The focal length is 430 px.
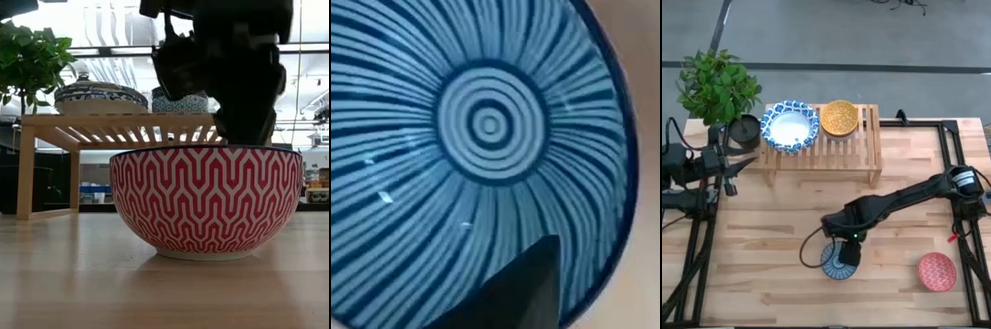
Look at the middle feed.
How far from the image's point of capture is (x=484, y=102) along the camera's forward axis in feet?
0.524

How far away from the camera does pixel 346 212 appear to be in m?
0.164

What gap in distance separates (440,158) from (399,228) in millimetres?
30

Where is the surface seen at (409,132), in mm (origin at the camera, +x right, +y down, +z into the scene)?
(-31, -12, 170)

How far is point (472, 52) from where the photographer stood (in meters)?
0.154

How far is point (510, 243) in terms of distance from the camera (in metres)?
0.156

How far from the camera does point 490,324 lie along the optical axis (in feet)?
0.205

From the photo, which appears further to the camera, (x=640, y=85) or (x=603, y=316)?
(x=603, y=316)

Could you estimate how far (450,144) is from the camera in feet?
0.558

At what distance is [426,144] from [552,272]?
9.9 centimetres

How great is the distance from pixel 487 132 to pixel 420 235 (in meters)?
0.045

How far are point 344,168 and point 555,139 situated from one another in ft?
0.243

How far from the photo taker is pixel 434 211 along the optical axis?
16.9 cm

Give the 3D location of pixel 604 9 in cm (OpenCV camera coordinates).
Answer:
(3.7, -5.3, 14.6)

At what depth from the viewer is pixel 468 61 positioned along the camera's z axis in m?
0.156

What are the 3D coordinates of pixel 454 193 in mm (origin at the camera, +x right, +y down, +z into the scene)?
(-15, 11, 170)

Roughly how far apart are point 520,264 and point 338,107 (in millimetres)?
103

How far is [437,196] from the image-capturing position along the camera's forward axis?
6.71 inches

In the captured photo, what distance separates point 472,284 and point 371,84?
7.7 centimetres
